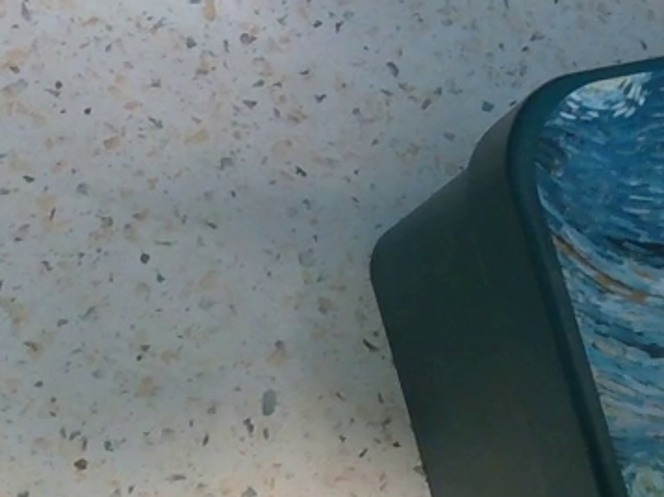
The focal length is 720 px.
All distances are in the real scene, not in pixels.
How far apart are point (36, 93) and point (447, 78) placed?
0.097 metres

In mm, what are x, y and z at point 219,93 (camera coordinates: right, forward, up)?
(-26, 170, 35)

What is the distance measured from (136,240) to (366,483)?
0.242 feet

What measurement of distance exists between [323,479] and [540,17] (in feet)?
0.428

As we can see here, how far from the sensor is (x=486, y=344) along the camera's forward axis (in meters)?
0.119

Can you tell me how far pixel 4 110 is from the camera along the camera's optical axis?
157mm

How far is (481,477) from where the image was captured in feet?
0.430

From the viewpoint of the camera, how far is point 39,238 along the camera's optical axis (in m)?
0.153

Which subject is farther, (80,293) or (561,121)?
(80,293)

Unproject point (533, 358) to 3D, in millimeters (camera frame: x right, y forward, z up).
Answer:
(30, 106, -16)

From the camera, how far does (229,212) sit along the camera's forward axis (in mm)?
164

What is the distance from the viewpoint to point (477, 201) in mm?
113

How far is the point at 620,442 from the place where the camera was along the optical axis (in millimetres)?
98

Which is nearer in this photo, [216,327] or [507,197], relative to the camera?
[507,197]

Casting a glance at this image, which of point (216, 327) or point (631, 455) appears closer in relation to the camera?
point (631, 455)

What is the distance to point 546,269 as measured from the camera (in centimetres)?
10.1

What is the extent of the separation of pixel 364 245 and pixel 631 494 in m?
0.088

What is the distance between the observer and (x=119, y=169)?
0.160 metres

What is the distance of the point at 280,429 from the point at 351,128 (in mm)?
72

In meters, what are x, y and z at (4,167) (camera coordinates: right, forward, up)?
(-0.070, 0.154, 0.017)

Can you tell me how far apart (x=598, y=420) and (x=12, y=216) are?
0.122 metres
